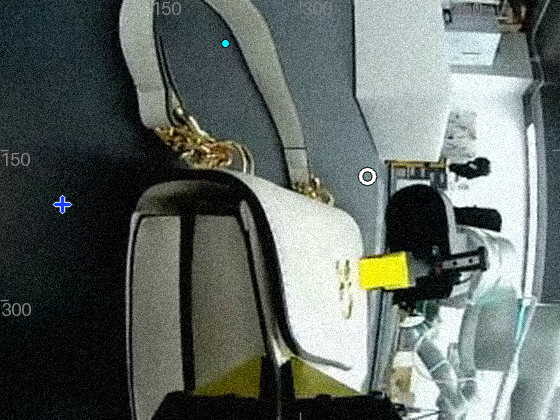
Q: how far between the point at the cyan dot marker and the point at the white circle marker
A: 56.3 centimetres
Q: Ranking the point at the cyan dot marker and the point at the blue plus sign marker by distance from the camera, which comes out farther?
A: the point at the cyan dot marker
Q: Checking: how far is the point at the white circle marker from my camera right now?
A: 71.6 centimetres
